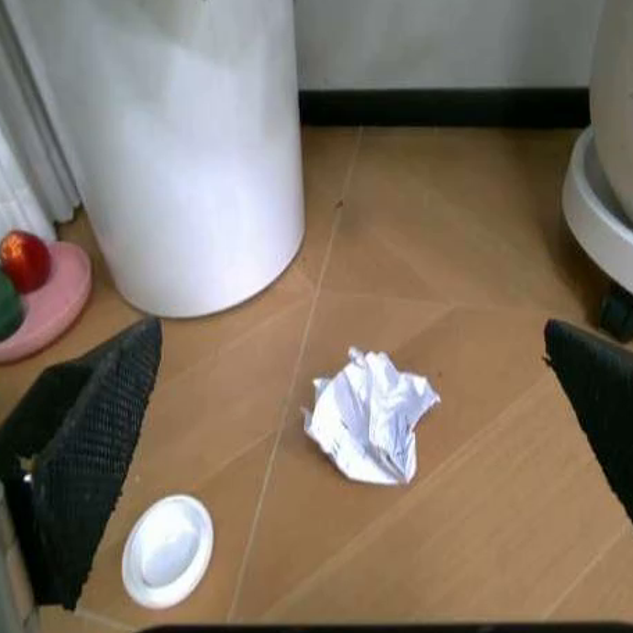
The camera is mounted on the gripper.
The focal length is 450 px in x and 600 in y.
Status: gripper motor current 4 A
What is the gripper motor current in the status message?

The gripper motor current is 4 A.

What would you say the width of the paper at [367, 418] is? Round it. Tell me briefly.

About 12 centimetres across.

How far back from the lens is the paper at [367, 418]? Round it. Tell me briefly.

49 centimetres from the camera.

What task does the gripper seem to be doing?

Probably picking up litter from the floor

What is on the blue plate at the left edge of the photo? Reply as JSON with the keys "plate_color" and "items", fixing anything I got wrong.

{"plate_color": "pink", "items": ["shiny red object", "green object"]}

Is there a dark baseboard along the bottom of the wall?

Yes, a dark baseboard runs along the bottom of the wall.

